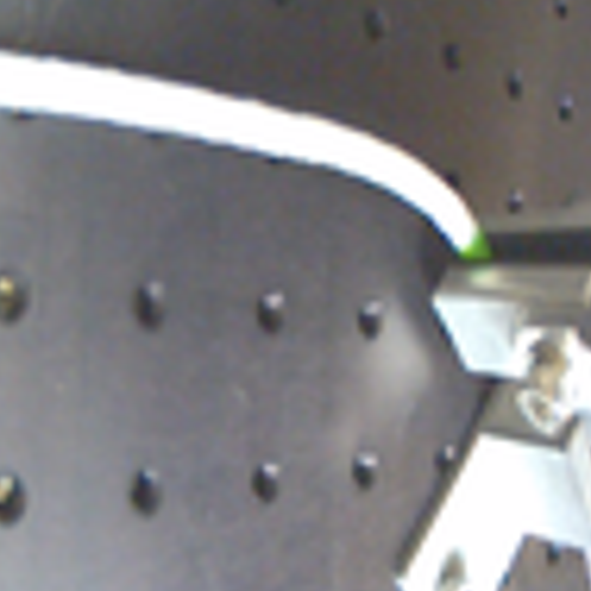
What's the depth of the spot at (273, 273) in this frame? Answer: Close to 126 millimeters.
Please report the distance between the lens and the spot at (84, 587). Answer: Estimated at 104 millimeters.
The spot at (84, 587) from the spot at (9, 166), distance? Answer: Estimated: 54 millimeters.
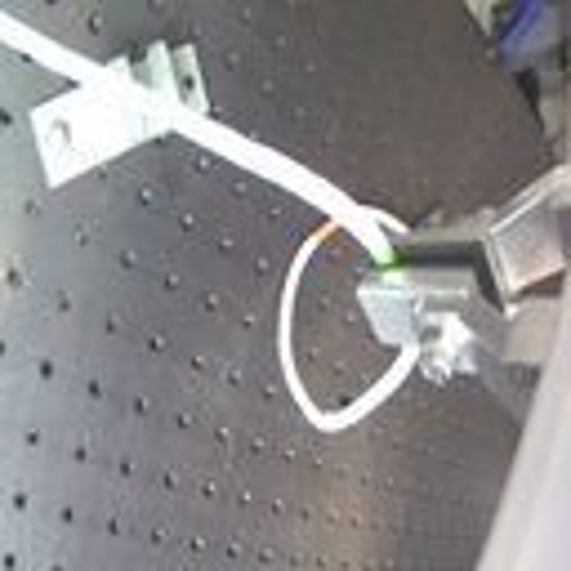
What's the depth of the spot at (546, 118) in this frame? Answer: Close to 1524 millimeters.
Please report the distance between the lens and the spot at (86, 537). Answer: Estimated at 208 millimeters.
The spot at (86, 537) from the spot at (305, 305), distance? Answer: Estimated: 161 millimeters.
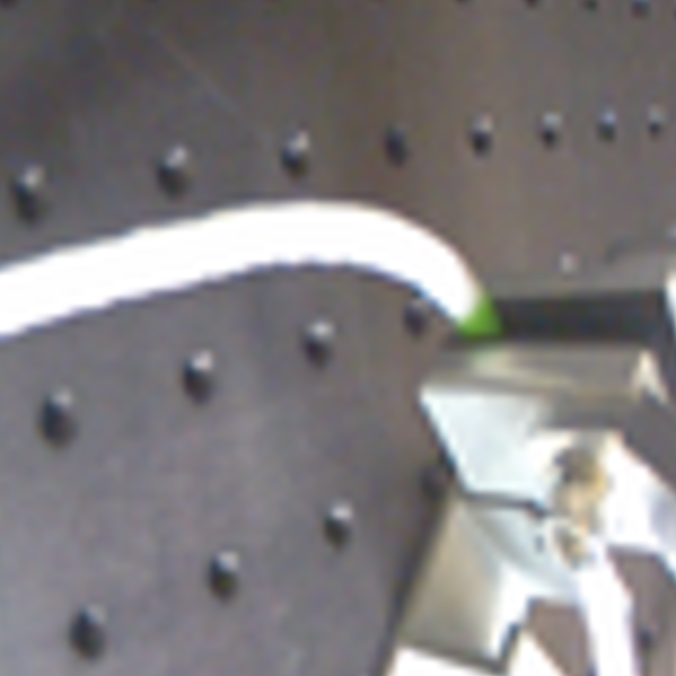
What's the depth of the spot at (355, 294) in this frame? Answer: Close to 166 millimeters.
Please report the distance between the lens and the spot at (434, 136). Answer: Estimated at 181 millimeters.
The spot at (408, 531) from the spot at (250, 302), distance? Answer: Estimated: 47 millimeters.
